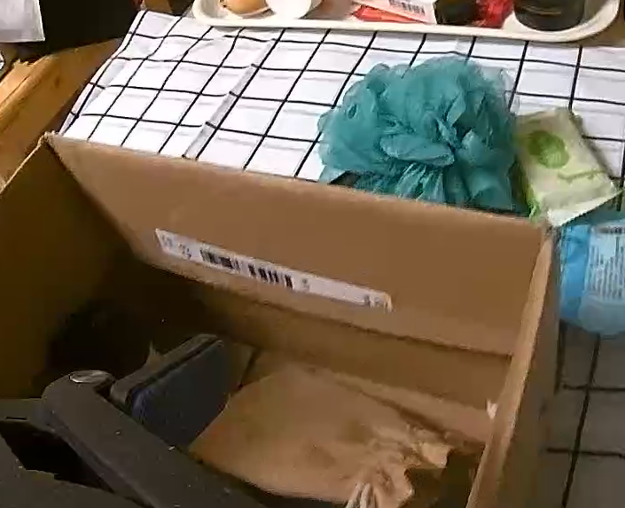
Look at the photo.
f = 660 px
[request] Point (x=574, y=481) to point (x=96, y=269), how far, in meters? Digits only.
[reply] 0.280
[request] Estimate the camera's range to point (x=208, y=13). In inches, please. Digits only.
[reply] 26.1
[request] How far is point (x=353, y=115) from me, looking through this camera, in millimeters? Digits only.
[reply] 395
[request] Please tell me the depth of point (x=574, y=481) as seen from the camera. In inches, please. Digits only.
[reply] 12.2
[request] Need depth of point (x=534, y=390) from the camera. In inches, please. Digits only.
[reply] 8.2
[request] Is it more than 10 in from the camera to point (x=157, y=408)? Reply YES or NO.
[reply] NO
